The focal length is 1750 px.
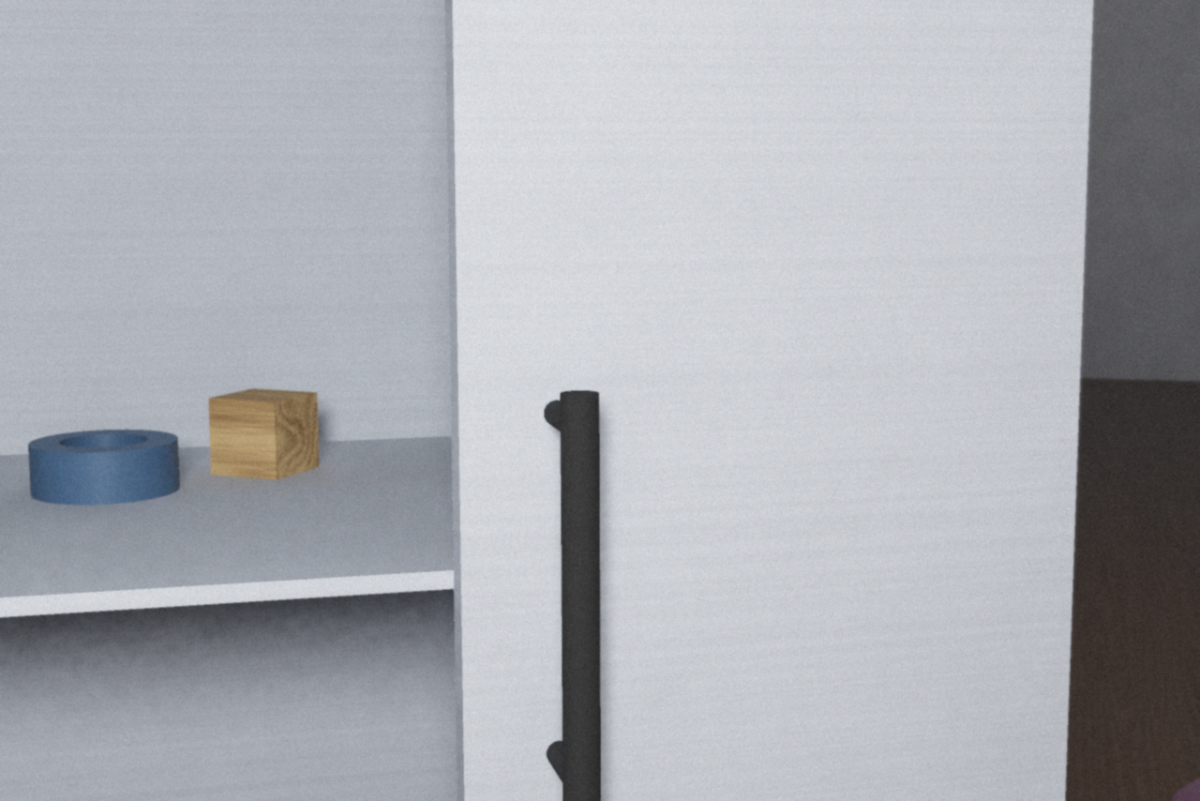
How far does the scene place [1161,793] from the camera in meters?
1.179

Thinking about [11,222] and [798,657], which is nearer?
[798,657]

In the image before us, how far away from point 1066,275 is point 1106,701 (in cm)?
90.8

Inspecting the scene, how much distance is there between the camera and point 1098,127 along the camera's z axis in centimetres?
326.5

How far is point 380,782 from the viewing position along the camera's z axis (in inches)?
31.27

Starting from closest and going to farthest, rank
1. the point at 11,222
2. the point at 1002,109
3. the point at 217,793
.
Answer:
the point at 1002,109 < the point at 11,222 < the point at 217,793

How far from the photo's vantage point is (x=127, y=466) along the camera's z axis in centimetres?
63.2

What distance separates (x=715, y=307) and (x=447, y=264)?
0.884ft

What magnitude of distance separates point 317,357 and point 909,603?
0.316 metres

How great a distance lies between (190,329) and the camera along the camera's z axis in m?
0.747

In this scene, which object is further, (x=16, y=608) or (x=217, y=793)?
(x=217, y=793)

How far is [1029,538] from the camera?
55.8cm

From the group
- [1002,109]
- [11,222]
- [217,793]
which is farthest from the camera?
[217,793]

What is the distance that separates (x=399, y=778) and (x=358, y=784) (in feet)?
0.061

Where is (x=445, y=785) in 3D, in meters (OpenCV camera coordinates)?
(-0.071, 0.176, 0.802)

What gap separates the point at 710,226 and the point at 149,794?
16.08 inches

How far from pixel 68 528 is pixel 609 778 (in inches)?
8.02

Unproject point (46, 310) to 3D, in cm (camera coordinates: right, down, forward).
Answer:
(-23.1, -3.7, 73.2)

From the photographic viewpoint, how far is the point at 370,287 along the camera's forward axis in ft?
2.503

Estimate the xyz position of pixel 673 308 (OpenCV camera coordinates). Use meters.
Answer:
(0.022, -0.027, 0.519)

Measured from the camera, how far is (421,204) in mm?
763

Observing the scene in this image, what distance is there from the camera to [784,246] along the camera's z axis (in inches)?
20.66
